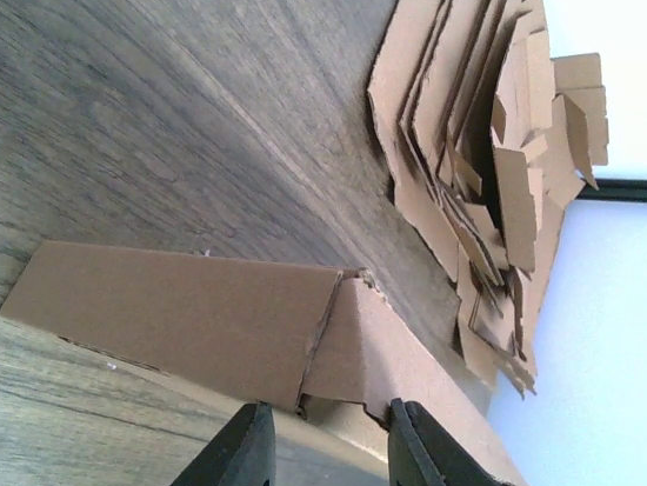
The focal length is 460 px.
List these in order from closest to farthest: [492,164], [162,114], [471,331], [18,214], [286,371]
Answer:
[286,371]
[18,214]
[162,114]
[492,164]
[471,331]

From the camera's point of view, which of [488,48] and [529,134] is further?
[529,134]

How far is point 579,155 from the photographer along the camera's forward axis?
0.745 meters

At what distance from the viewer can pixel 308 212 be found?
0.293 m

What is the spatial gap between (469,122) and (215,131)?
0.300m

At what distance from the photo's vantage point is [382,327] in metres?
0.108

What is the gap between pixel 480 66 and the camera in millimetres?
456

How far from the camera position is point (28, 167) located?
16.4 cm

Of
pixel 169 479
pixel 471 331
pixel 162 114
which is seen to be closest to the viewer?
pixel 162 114

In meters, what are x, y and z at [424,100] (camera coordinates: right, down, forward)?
(0.082, -0.115, 0.377)

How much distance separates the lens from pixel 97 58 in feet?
0.588

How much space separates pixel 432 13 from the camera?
394 mm

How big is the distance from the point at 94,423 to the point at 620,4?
0.652m

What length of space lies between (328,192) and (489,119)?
0.259 metres

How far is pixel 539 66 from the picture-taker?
574 mm

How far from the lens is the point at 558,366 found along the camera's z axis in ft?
2.378

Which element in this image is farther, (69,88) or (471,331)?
(471,331)

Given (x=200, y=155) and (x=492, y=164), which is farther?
(x=492, y=164)

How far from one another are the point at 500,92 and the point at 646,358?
521 mm

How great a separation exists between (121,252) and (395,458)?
0.102 metres

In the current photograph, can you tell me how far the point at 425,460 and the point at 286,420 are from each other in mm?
43

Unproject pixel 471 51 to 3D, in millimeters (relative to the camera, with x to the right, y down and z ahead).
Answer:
(140, -181, 439)

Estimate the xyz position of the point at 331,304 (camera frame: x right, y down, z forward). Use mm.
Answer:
(2, 13, 98)
